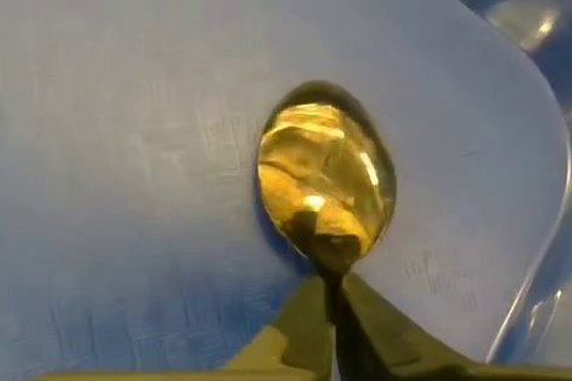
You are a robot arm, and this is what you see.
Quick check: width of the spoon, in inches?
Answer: My estimate is 2 inches.
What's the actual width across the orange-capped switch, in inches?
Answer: This photo doesn't show any orange-capped switch.
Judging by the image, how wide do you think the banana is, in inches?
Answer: No banana in view, so I can't say.
